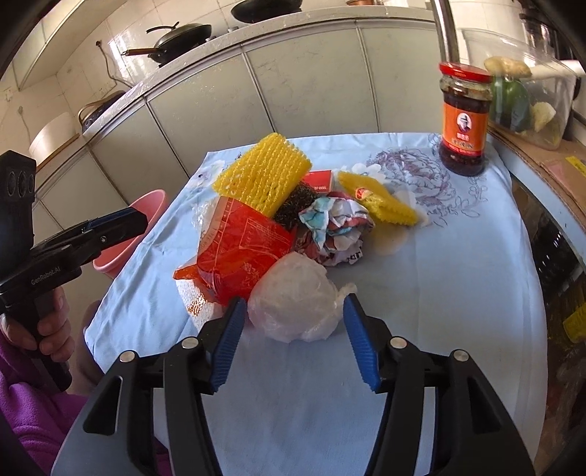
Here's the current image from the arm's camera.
Prompt: Edge to edge, how wide is the white plastic bag?
Response: 0.058 m

Prompt: the depth at the white plastic bag?
Response: 0.128 m

